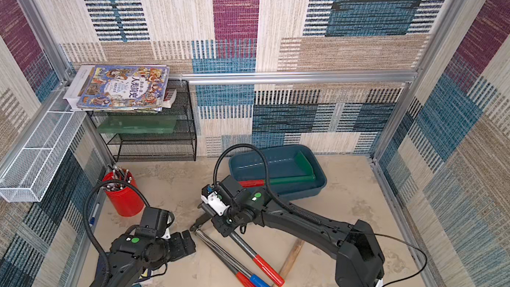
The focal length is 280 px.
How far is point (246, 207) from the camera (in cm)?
63.7
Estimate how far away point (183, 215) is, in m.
1.051
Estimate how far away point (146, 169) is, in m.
1.212
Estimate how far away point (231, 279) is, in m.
0.887
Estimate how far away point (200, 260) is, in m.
0.934
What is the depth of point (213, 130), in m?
1.162
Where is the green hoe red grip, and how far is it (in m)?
(306, 174), 1.145 m
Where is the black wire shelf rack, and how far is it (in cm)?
(170, 132), 95.7 cm
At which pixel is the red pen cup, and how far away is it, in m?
(119, 195), 0.938 m
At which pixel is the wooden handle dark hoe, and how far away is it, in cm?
(292, 258), 92.2 cm
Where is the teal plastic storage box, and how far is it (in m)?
(251, 164), 1.212 m
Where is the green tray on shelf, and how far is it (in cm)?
(115, 124), 100.5 cm
